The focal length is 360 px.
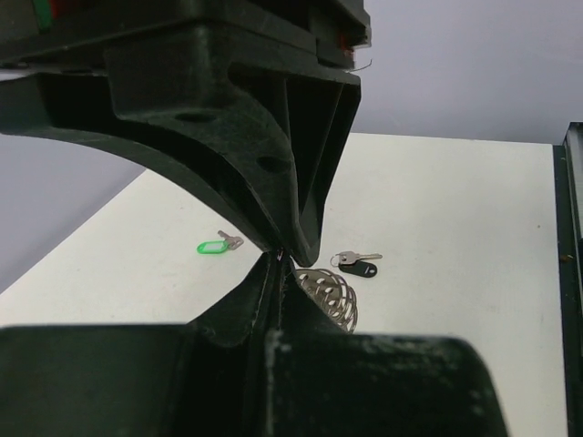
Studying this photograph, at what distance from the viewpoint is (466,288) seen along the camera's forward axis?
1.288ft

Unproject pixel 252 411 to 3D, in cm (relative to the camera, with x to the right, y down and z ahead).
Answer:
(-0.7, 3.4, 6.3)

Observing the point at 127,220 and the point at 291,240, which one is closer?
the point at 291,240

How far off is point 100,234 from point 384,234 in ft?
1.506

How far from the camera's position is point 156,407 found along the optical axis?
0.098 feet

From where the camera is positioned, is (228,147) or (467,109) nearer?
(228,147)

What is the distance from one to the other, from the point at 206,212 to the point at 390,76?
401 millimetres

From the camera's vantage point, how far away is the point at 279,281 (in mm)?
111

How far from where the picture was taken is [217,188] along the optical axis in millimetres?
115

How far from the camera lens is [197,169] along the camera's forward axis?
10.6cm

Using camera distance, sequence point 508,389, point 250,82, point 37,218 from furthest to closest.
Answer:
point 37,218, point 508,389, point 250,82

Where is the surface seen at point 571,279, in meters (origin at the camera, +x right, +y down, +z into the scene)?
(0.301, 0.060, 0.378)

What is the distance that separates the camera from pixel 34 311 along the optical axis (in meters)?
0.491

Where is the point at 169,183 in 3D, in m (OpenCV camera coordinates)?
(-0.226, -0.074, 0.676)

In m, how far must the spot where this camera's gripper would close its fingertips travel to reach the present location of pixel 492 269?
0.348

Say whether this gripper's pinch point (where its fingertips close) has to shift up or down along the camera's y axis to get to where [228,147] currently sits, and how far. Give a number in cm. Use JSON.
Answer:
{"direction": "up", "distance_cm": 3.5}

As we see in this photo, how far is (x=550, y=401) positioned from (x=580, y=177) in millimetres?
338

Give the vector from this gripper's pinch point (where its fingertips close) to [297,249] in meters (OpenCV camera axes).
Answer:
(0.008, -0.006, -0.008)

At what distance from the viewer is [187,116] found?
0.213 ft

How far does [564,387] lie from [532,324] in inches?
2.38

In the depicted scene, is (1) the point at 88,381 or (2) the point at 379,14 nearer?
(1) the point at 88,381

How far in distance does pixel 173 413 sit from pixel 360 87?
130 mm

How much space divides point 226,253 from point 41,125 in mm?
442

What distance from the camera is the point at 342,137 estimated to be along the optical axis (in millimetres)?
144

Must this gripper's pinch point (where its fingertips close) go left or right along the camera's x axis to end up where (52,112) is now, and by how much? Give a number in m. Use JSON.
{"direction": "left", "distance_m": 0.042}

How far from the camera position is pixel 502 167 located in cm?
53.0

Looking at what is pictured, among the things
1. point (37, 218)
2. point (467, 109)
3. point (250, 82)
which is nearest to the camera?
point (250, 82)
